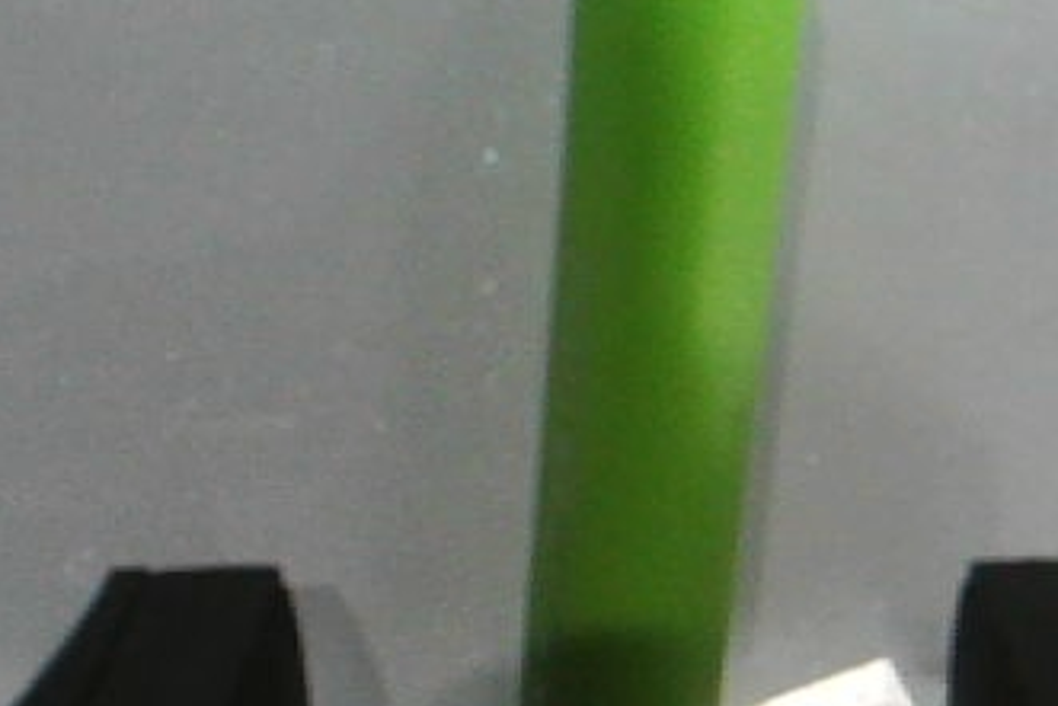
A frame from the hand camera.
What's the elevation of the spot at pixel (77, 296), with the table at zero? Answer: about 0.0 centimetres
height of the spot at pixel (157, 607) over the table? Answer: about 1.8 centimetres
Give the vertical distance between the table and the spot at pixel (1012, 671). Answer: about 2.6 centimetres
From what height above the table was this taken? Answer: about 11.4 centimetres
